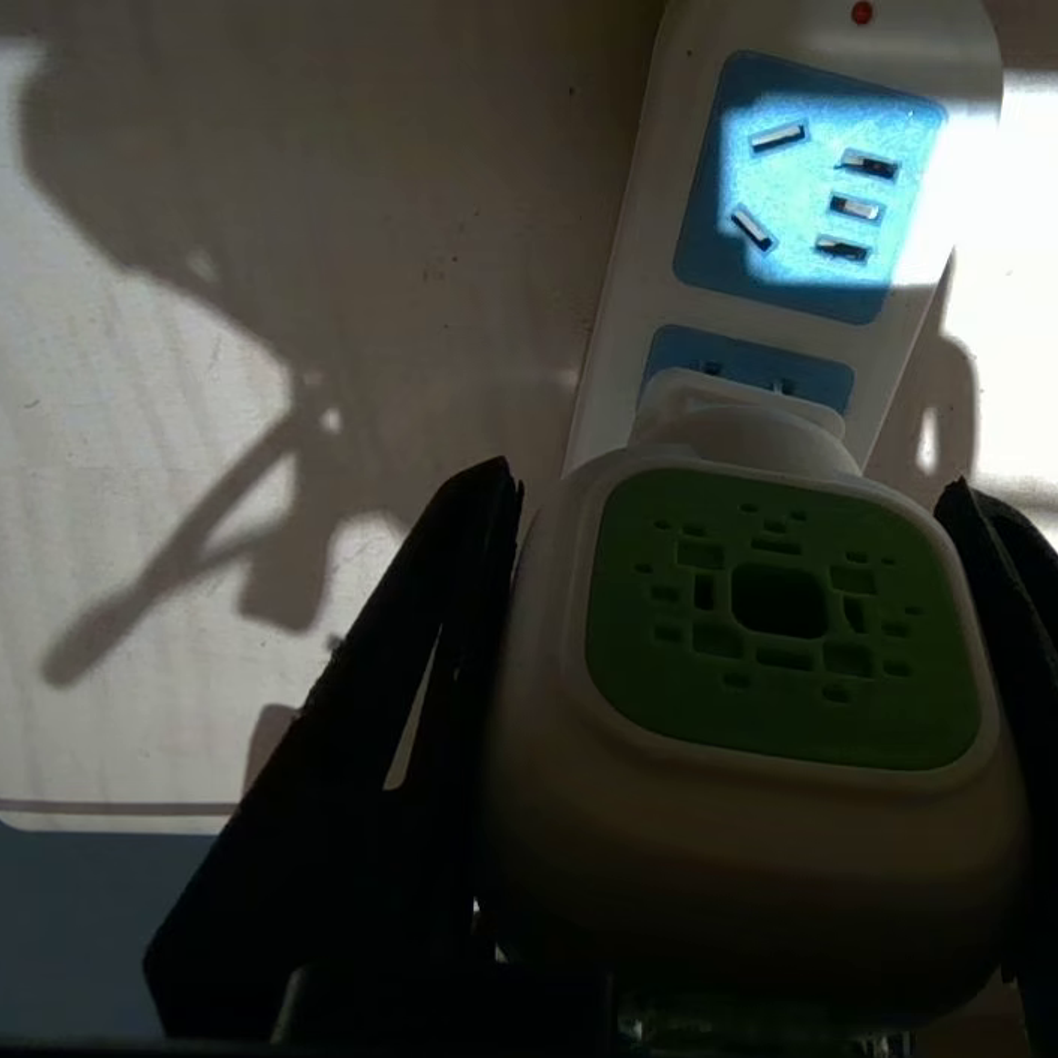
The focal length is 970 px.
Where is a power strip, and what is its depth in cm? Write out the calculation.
Position in the image: (824, 99)
Endpoints: (623, 201), (942, 272)
Size in pixels = √((942 − 623)² + (272 − 201)²) = 327 px
Physical size ≈ 4.8 cm
Depth = focal length × physical size ÷ size in pixels = 970 × 4.8 ÷ 327 = 14.2 cm
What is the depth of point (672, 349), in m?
0.148
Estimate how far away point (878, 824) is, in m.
0.077
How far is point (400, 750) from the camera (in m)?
0.088
